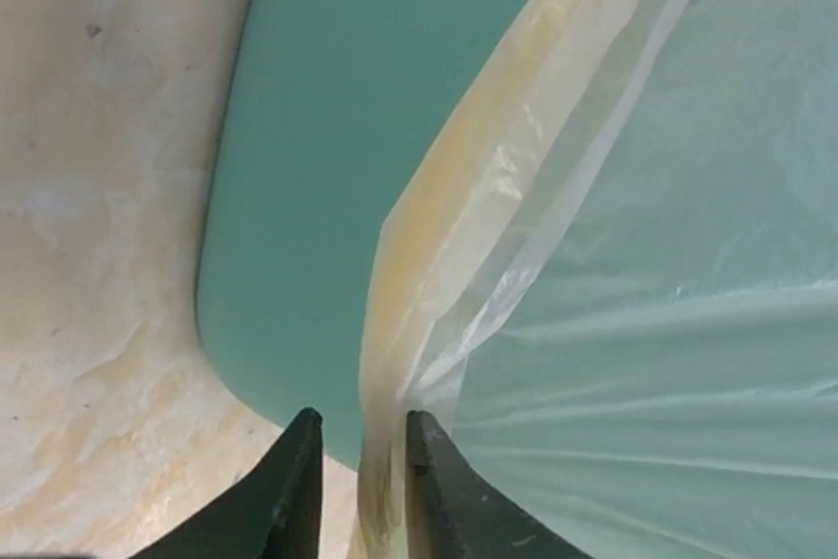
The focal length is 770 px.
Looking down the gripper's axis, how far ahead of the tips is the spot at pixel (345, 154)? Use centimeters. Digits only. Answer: 8.6
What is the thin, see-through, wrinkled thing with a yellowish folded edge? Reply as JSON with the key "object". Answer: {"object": "plastic bag"}
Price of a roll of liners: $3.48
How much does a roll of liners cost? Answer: $3.48
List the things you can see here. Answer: There is a thin plastic bag, a smooth green object with a rounded corner, a mottled beige surface and two dark gripper fingers.
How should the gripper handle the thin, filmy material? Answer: Pinch it firmly by its folded edge and pull slowly so that it doesn't tear or slip.
